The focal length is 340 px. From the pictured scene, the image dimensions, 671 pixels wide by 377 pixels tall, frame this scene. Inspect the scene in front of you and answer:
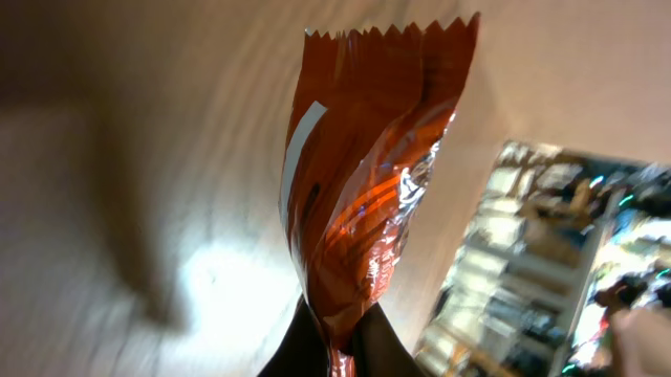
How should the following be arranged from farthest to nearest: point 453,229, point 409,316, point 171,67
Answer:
point 453,229 > point 409,316 > point 171,67

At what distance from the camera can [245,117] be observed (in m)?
0.164

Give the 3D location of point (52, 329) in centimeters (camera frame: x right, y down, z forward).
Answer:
(-10.6, 5.4, 12.8)

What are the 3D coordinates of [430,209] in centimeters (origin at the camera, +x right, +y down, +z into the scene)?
(9.0, 2.1, 31.3)

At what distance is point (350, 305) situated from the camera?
72mm

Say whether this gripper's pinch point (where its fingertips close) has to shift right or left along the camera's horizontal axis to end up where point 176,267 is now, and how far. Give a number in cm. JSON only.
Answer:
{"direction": "left", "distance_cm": 7.1}

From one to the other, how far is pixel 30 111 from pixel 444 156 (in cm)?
27.9

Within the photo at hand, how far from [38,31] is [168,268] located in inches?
3.93

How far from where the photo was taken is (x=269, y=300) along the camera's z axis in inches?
7.77

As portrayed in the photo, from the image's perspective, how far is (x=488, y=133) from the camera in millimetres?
362

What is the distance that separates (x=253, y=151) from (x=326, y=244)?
0.367ft

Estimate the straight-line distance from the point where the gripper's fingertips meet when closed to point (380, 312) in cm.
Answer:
2.2

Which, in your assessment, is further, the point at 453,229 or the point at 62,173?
the point at 453,229

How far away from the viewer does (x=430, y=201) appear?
0.305 metres

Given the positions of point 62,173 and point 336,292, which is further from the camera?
point 62,173

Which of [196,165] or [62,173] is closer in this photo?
[62,173]

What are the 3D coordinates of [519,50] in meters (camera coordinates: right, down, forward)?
(0.177, -0.129, 0.319)

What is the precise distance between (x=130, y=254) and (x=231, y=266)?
4.9 centimetres

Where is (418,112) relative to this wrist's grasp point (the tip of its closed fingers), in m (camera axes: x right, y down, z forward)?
(0.017, -0.050, -0.027)

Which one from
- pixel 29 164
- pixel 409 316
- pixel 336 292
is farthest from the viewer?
pixel 409 316

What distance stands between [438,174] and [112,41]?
0.846 feet

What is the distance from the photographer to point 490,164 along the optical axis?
0.383 m

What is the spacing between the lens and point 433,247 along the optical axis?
0.331 m

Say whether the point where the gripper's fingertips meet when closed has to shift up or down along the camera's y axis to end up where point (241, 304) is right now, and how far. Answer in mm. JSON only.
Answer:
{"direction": "down", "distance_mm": 29}

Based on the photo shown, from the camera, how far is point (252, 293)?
0.187m

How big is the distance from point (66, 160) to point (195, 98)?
0.052 metres

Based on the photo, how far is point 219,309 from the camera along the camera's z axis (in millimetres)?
175
